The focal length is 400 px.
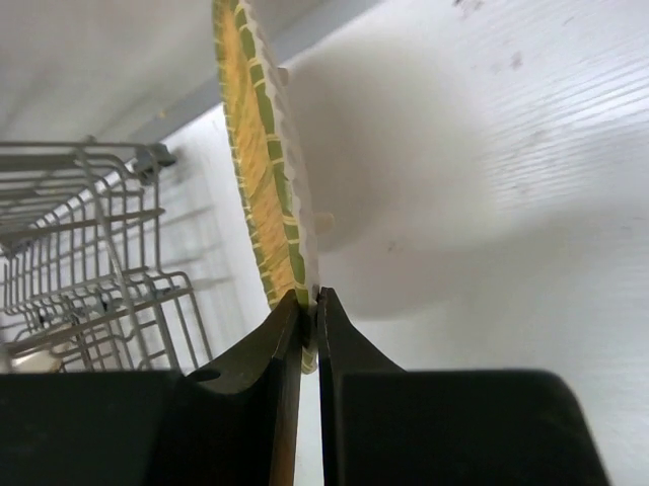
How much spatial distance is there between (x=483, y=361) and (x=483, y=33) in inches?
6.93

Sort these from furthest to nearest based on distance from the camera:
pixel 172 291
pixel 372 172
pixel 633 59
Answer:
pixel 172 291
pixel 372 172
pixel 633 59

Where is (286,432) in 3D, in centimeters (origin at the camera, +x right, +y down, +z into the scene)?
(-0.8, 3.5, 7.6)

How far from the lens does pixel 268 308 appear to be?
32.3 cm

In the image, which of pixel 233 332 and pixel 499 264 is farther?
pixel 233 332

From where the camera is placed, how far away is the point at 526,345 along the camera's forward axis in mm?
214

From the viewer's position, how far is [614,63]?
172 mm

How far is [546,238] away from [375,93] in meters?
0.124

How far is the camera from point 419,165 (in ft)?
0.752

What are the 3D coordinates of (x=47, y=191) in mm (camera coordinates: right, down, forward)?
(-255, -49, 361)

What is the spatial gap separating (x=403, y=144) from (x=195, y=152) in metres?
0.188

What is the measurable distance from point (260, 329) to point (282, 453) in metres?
0.035

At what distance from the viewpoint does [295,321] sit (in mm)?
109

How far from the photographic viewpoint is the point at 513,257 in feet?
0.688

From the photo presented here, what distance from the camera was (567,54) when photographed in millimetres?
180

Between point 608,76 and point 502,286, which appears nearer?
point 608,76

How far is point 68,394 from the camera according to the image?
3.3 cm

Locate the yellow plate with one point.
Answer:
[266,182]
